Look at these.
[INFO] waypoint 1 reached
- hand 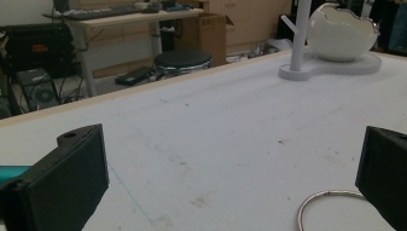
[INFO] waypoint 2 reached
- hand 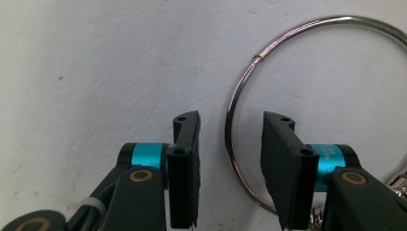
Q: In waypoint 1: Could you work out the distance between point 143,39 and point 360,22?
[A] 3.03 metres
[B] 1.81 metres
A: [B]
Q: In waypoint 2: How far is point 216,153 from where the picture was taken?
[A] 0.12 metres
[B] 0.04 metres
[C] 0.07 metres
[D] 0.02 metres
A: [A]
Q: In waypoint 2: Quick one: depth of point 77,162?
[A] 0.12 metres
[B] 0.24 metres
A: [A]
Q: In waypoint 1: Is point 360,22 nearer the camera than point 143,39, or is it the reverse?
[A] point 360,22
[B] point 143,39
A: [A]
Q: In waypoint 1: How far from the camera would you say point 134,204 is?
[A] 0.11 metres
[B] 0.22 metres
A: [B]
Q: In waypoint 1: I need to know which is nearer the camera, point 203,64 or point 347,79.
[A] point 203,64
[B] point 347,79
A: [B]
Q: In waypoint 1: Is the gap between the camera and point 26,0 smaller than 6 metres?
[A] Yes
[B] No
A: [A]
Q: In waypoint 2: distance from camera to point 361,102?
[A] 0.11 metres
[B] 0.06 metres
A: [A]
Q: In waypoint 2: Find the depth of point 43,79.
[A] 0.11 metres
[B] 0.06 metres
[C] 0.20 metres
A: [A]
